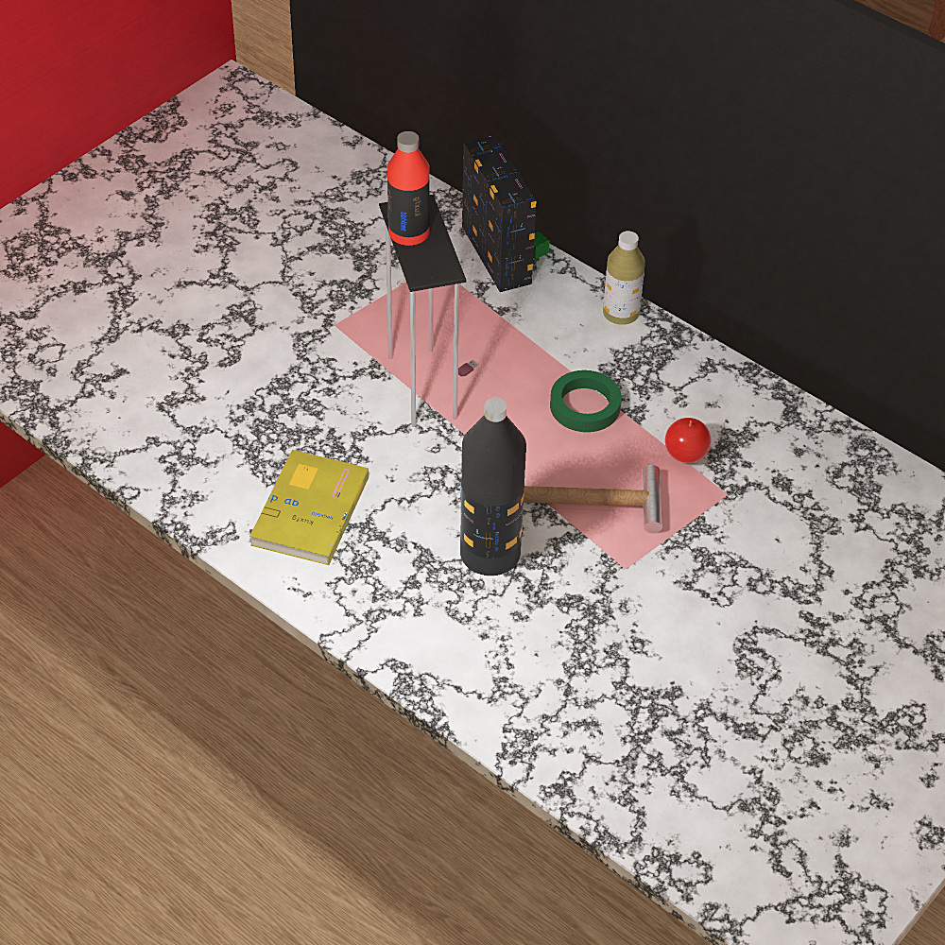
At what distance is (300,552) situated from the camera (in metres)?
2.87

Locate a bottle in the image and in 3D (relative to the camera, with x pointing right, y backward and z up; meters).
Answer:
[624,281], at (0.238, -3.130, 0.301)

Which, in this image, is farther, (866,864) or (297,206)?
(297,206)

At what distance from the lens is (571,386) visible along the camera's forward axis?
10.155ft

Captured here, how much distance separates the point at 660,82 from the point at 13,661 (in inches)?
58.71

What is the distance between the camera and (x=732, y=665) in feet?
9.07

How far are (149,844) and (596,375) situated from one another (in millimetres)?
1059

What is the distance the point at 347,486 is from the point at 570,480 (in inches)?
13.15

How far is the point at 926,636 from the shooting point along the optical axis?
2802 millimetres

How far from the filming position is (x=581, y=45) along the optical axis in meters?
3.26

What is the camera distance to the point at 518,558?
2873 mm

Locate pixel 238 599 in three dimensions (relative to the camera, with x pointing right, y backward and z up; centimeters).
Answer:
(-42.1, -359.0, -22.9)

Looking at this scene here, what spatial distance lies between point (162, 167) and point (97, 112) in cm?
14.4

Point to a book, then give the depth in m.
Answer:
(309, 507), 2.910 m

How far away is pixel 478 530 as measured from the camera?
279.0 cm

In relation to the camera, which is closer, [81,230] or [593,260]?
[81,230]

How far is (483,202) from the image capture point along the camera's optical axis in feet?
10.49

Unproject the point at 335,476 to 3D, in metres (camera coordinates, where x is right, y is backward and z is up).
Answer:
(-0.202, -2.951, -0.006)

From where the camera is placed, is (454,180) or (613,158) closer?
(613,158)
